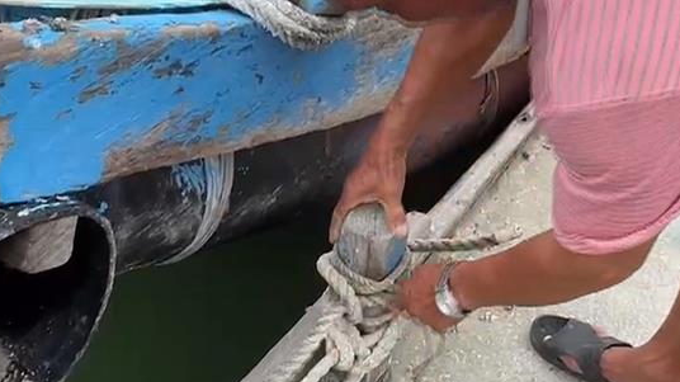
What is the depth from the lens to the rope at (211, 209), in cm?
221.5
